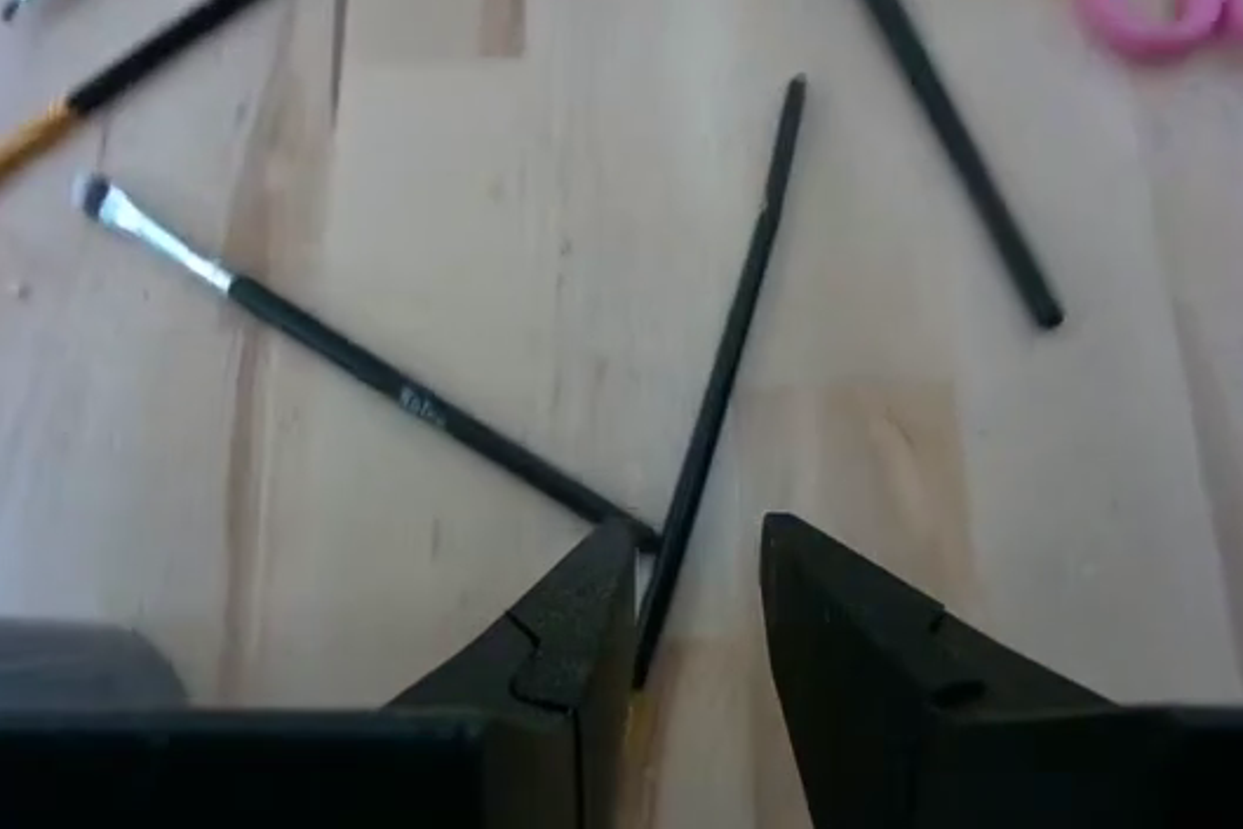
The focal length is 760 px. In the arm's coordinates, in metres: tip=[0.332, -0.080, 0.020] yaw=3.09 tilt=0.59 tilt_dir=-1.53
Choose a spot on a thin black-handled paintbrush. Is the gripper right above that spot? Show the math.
Thin black-handled paintbrush: pixel (753, 273)
Going straight down, the gripper lands at: (693, 557)
Offset right in the image ≈ 0.012 m
Offset up in the image ≈ 0.055 m
Image right, in the arm's axes = (cos(yaw), sin(yaw)) = (cos(3.09), sin(3.09)) = (-0.999, 0.052)
Image up, in the arm's axes = (-sin(yaw), cos(yaw)) = (-0.052, -0.999)
Move = offset right × image right + offset up × image up = 0.012 × (-0.999, 0.052) + 0.055 × (-0.052, -0.999) = (-0.015, -0.054) m
New position = tip + move = (0.332, -0.080) + (-0.015, -0.054) = (0.317, -0.134) m
Distance to move = √((-0.015)² + (-0.054)²) = 0.056 m
Lined up (within 0.02 m)? 0.056 ≥ 0.02, so no
